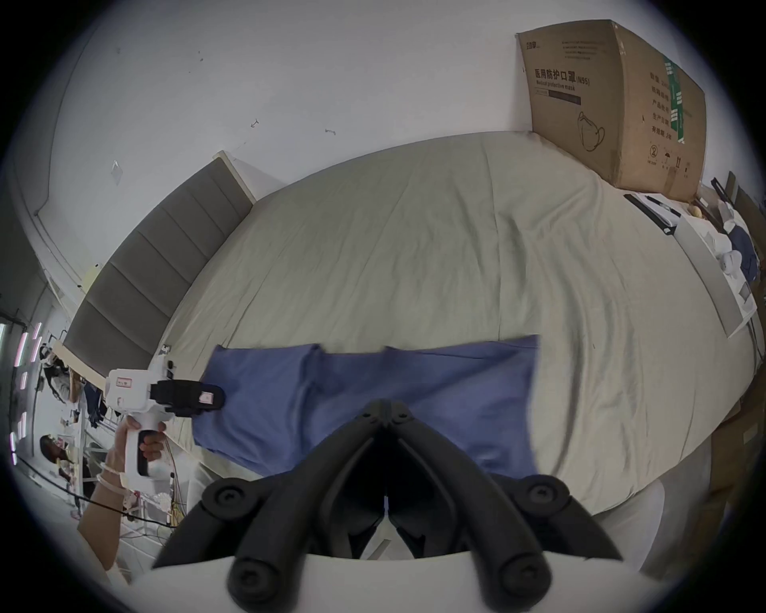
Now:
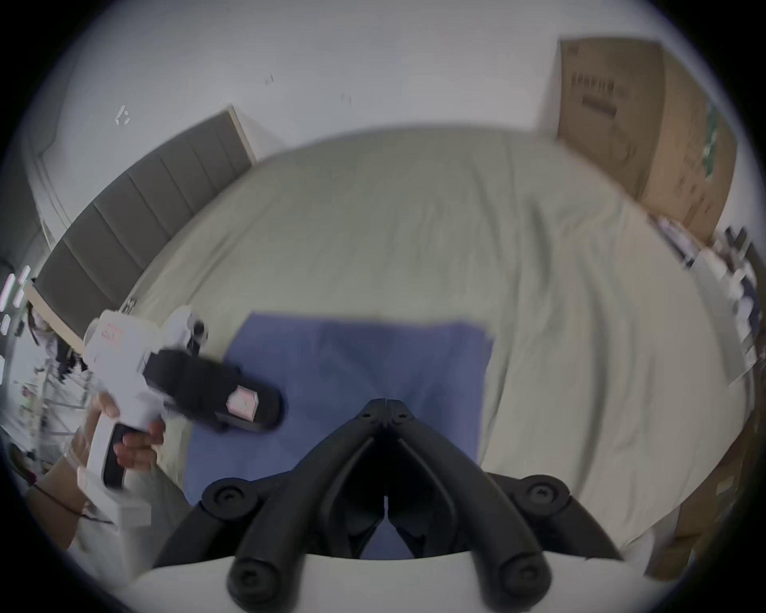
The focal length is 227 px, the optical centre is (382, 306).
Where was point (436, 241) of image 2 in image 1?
[430, 266]
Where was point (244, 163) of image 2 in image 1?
[245, 205]
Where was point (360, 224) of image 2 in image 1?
[367, 259]
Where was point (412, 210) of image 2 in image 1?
[408, 240]
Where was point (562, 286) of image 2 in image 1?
[537, 286]
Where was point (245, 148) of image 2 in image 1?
[243, 191]
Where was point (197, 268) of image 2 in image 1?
[228, 312]
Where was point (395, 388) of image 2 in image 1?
[414, 384]
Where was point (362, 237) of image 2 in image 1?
[370, 271]
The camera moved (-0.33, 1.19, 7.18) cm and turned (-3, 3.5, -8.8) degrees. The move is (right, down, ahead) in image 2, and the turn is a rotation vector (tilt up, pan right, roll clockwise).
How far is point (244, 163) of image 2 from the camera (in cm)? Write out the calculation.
Match in image 1: (245, 205)
Lens distortion: too large to triangulate
Depth by eye: about 86.8 cm
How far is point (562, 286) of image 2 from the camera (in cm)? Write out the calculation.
Match in image 1: (537, 286)
Lens distortion: too large to triangulate
Depth by eye: about 19.8 cm
